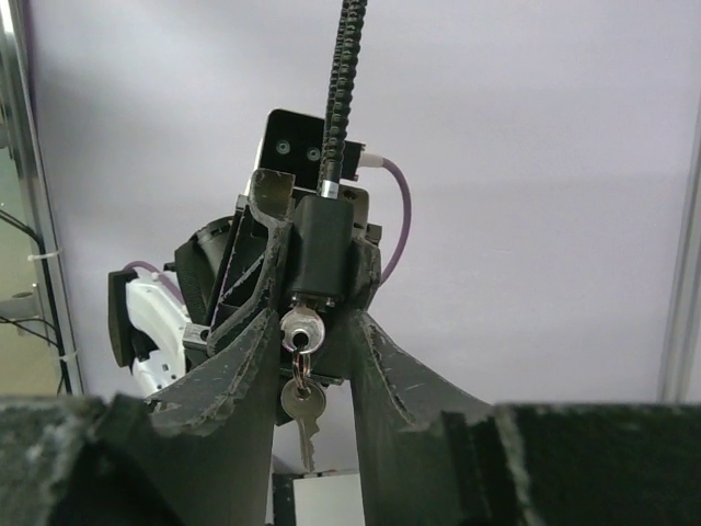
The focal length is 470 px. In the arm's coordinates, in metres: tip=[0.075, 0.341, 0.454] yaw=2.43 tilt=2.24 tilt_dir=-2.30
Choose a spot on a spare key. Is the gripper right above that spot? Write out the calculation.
Spare key: at (301, 403)
Going straight down, the gripper lands at: (312, 320)
Offset right in the picture ≈ -0.005 m
Offset up in the picture ≈ -0.005 m
Picture right, in the arm's axes = (cos(yaw), sin(yaw)) = (cos(2.43), sin(2.43)) = (-0.757, 0.653)
Picture up, in the arm's axes = (-sin(yaw), cos(yaw)) = (-0.653, -0.757)
Move = offset right * picture right + offset up * picture up = -0.005 * (-0.757, 0.653) + (-0.005) * (-0.653, -0.757) = (0.007, 0.001) m
Target = tip + move = (0.075, 0.341) + (0.007, 0.001) = (0.082, 0.342) m
Distance to move = sqrt(0.007^2 + 0.001^2) = 0.007 m
Lined up (within 0.02 m)? 0.007 < 0.02, so yes
